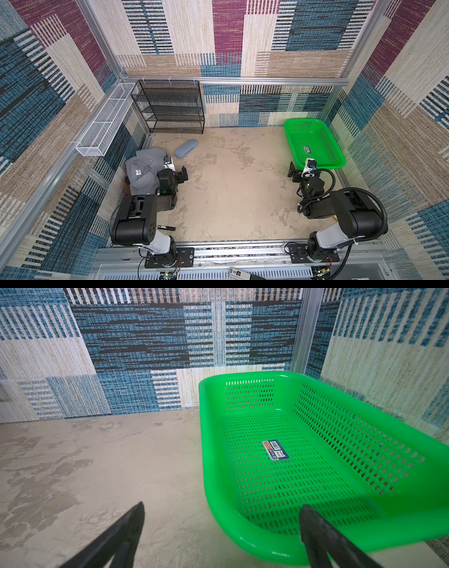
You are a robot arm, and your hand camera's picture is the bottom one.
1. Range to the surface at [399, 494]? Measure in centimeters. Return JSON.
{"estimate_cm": 19.4}
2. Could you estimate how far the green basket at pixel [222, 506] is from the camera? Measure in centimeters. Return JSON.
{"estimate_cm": 12.0}
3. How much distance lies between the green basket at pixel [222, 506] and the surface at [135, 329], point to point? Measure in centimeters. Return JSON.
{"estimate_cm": 44.9}
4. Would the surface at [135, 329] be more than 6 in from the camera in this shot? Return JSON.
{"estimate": true}
